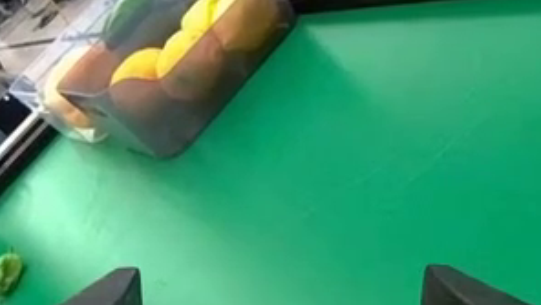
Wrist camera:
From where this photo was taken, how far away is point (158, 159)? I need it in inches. About 20.3 inches
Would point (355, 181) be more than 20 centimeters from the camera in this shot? Yep
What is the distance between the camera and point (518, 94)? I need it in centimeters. About 32.4 centimeters
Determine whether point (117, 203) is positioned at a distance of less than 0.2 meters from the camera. Nope
